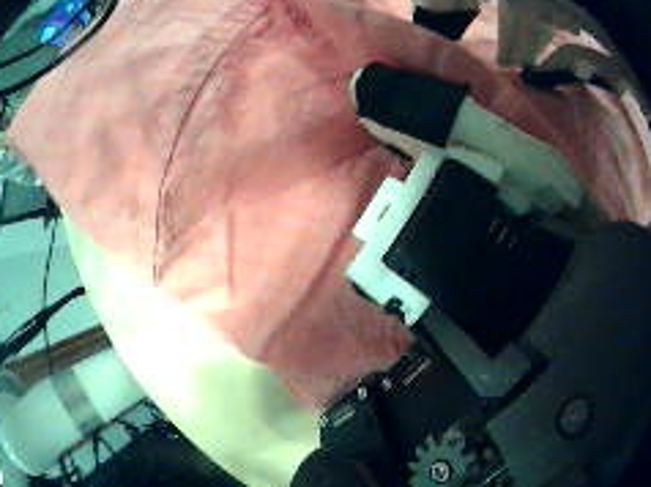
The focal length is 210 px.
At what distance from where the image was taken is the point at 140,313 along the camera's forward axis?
0.13 metres

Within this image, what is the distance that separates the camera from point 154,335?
0.415 ft

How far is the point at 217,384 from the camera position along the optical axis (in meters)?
0.11

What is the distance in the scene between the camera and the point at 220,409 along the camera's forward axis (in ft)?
0.39

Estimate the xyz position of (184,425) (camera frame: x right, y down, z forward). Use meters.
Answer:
(-0.154, 0.203, 0.144)

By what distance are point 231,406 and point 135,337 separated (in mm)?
126

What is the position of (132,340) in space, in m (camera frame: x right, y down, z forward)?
(-0.197, 0.098, 0.143)

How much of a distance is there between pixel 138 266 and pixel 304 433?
17.2 centimetres

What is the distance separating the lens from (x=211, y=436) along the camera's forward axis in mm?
131

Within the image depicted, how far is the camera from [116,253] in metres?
0.13

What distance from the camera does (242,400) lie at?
0.11m

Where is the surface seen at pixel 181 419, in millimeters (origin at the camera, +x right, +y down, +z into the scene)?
(-154, 193, 143)

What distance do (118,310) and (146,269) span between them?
9.9cm

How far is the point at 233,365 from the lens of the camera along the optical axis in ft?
0.34

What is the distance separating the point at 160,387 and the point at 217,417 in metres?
0.09

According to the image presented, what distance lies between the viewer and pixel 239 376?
0.10 m

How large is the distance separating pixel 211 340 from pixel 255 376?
3.5 centimetres
